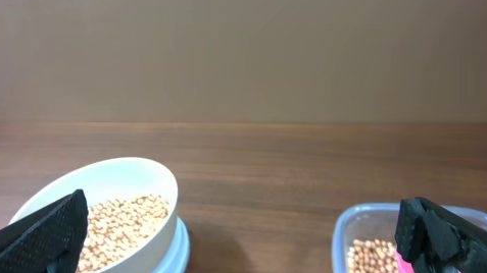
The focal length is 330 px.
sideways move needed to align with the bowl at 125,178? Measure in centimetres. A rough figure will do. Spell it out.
Left: fifteen centimetres.
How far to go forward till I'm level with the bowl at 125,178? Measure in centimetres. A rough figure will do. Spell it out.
Twenty-six centimetres.
